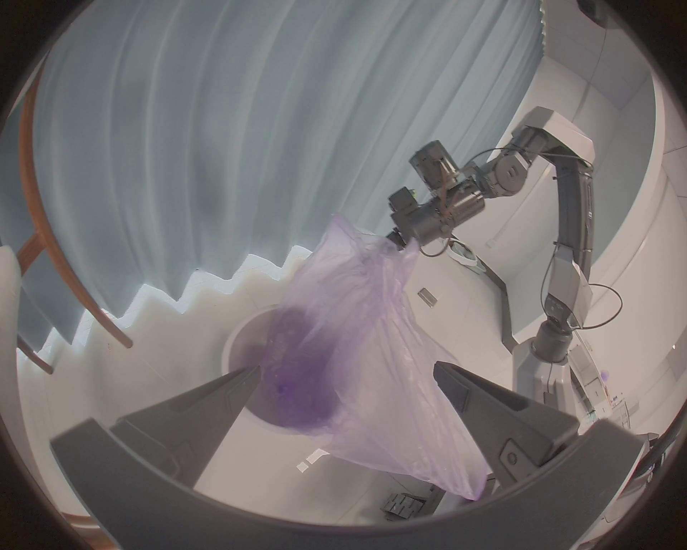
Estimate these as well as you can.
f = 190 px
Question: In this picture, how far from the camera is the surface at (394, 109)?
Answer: Roughly 53.1 cm.

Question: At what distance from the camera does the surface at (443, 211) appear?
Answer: That's 23.1 cm.

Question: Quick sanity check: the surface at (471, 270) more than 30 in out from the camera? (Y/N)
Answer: Y

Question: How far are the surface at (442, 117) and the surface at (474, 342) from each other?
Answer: roughly 118.0 cm

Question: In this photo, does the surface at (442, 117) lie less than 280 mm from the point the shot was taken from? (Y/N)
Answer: N

